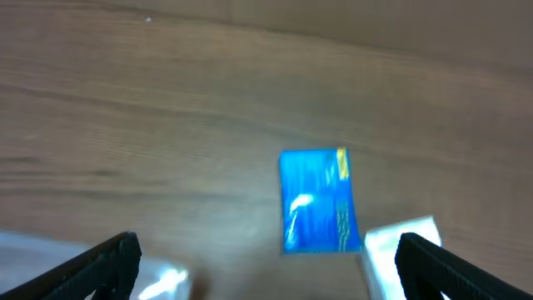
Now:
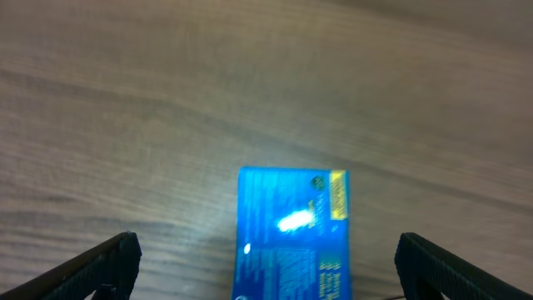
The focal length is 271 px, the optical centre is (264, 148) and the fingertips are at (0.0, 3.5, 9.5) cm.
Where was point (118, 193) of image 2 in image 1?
[199, 175]
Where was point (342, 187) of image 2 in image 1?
[345, 158]
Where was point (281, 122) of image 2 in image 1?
[301, 123]
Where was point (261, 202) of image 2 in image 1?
[296, 172]
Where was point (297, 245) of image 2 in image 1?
[321, 195]
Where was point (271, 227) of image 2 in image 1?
[303, 186]
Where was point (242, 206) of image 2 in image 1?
[284, 175]
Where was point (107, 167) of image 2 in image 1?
[190, 160]
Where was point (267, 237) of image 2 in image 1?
[302, 192]
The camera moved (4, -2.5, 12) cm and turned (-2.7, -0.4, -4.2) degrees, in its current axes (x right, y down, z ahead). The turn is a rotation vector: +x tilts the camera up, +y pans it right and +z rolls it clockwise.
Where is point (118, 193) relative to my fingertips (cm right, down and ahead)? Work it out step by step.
In image 1: (199, 175)
Lens distortion: small
Corrected for the turn = (199, 175) rotated by (2.7, 0.4, 4.2) degrees = (200, 157)
Disparity in x = 200 - 118 = 82 px
Pixels from centre = 200 - 264 = -64 px
Depth = (focal length * move right - pixels from centre * move ahead) / disparity = (271 * 4 - (-64) * 12) / 82 = (1084 - (-768)) / 82 = 1852 / 82 = 22.6 cm
Right of the camera = (x - centre x) * depth / focal length = (118 - 264) * 22.6 / 271 = -12.2 cm
Down from the camera = (y - centre y) * depth / focal length = (193 - 148) * 22.6 / 271 = 3.8 cm
Offset = (right, down, depth) - fingertips = (-12.2, 3.8, 22.6) - (0.0, 3.5, 9.5) = (-12.2, 0.3, 13.1) cm
If I closed now, would that point be between the fingertips? no
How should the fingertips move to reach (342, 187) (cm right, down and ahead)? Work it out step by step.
In image 1: (345, 158)
Lens distortion: small
Corrected for the turn = (345, 158) rotated by (2.7, 0.4, 4.2) degrees = (346, 151)
Disparity in y = 151 - 187 = -36 px
Pixels from centre = 151 - 148 = 3 px
Depth = (focal length * move down - pixels from centre * move ahead) / disparity = (271 * (-2.5) - 3 * 12) / (-36) = (-677.5 - 36) / (-36) = -713.5 / (-36) = 19.8 cm
Right of the camera = (x - centre x) * depth / focal length = (342 - 264) * 19.8 / 271 = 5.7 cm
Down from the camera = (y - centre y) * depth / focal length = (187 - 148) * 19.8 / 271 = 2.8 cm
Offset = (right, down, depth) - fingertips = (5.7, 2.8, 19.8) - (0.0, 3.5, 9.5) = (5.7, -0.7, 10.3) cm
If I closed now, would that point be between the fingertips? no
